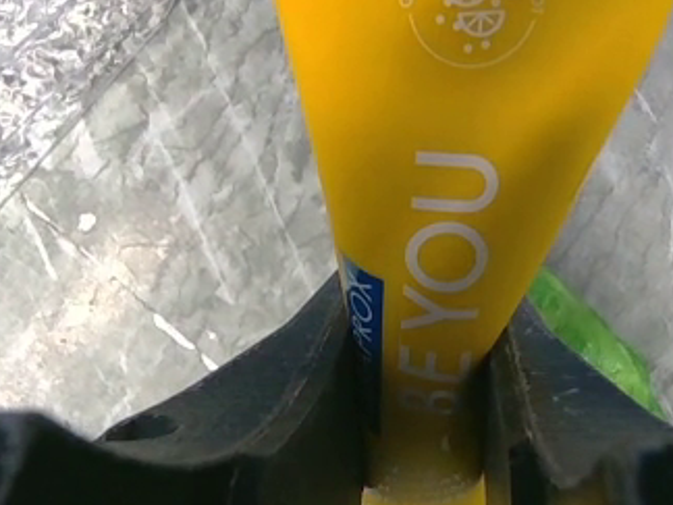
the yellow toothpaste near [447, 98] distance to camera ... 82 millimeters.
the point at [354, 281] depth from viewpoint ... 100 millimeters.
the point at [190, 262] camera depth ... 317 millimeters.
the point at [671, 196] distance to camera ... 321 millimeters.
depth reading for the point at [59, 458] ... 44 millimeters.
